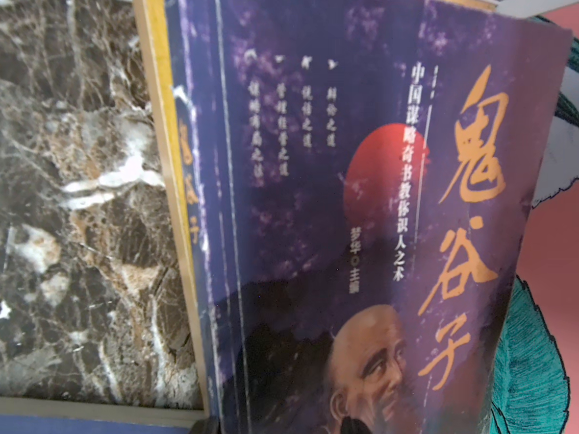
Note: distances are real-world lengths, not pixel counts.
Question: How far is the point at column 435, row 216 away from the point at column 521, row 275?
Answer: 11.7in

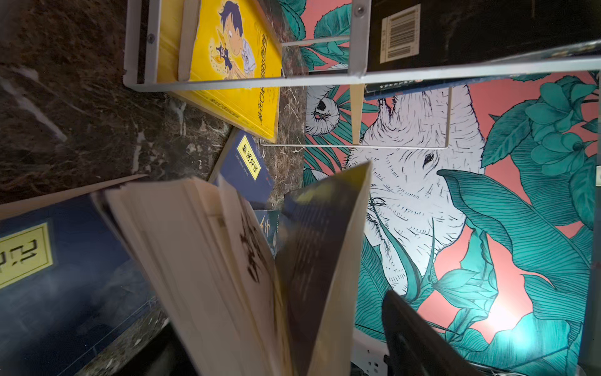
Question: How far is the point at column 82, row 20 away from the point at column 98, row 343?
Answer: 9.5in

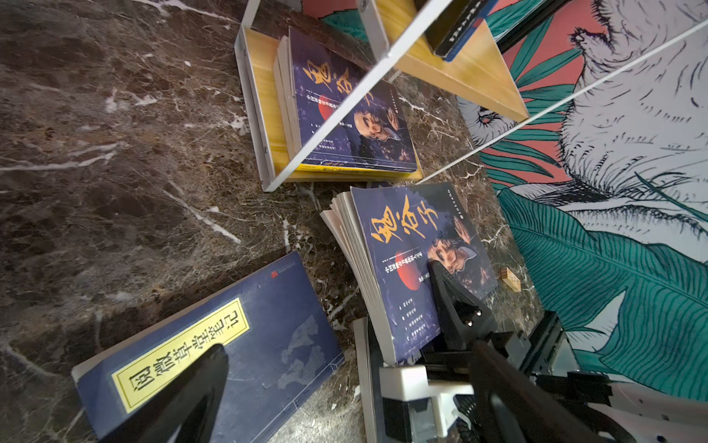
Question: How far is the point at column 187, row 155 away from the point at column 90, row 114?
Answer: 3.1in

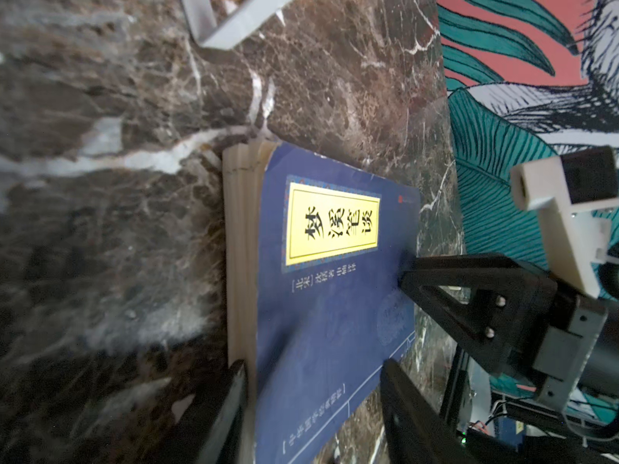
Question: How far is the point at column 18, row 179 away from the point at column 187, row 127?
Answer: 1.8in

